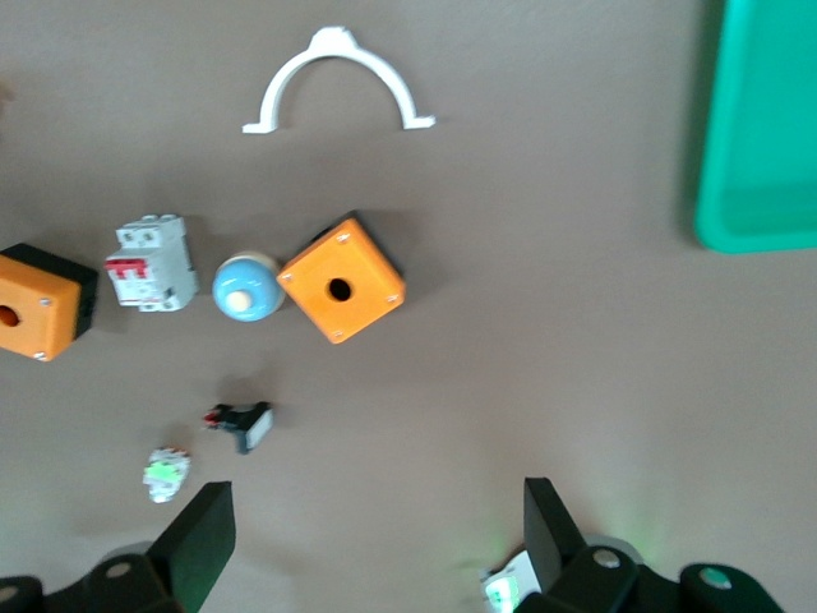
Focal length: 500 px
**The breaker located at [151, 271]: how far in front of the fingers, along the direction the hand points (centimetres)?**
24.5 cm

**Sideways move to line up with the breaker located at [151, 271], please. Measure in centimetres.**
left 19.8 cm

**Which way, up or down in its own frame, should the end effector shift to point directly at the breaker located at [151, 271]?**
up

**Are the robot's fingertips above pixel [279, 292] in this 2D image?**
no

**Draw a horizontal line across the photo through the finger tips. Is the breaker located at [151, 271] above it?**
yes

